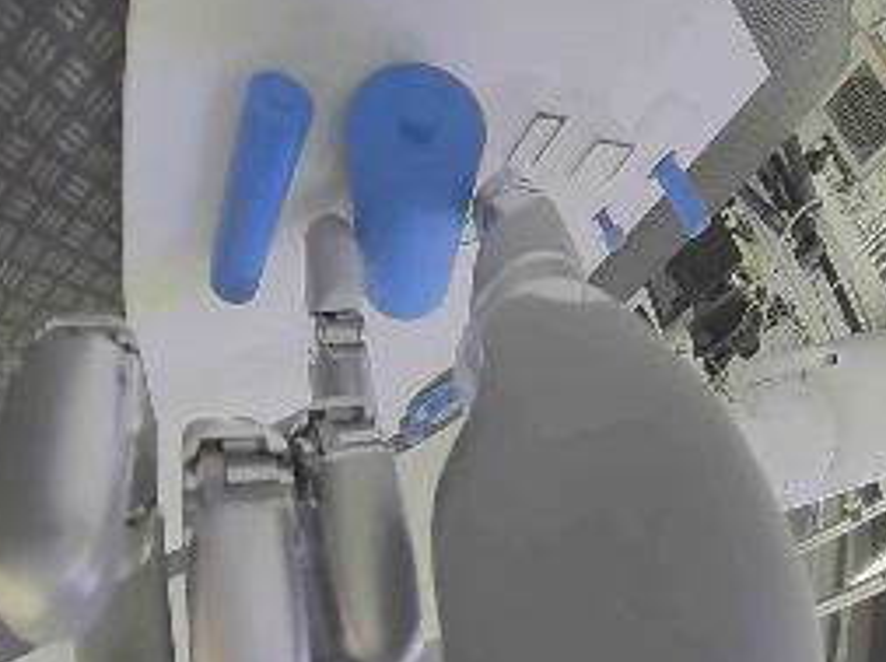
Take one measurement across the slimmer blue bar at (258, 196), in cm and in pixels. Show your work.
Actual size ≈ 4.8 cm
Edges: (236, 303), (285, 74)
Size in the image = √((285 - 236)² + (303 - 74)²) = 234 px
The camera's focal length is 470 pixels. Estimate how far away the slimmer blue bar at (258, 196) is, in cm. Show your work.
Depth = focal length · actual size / size in the image = 470 · 4.8 / 234 = 9.6 cm
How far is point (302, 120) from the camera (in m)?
0.086
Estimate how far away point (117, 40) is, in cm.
6.6
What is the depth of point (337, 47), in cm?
9.4
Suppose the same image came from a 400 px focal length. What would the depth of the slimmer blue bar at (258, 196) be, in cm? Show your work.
Depth = focal length · actual size / size in the image = 400 · 4.8 / 234 = 8.2 cm
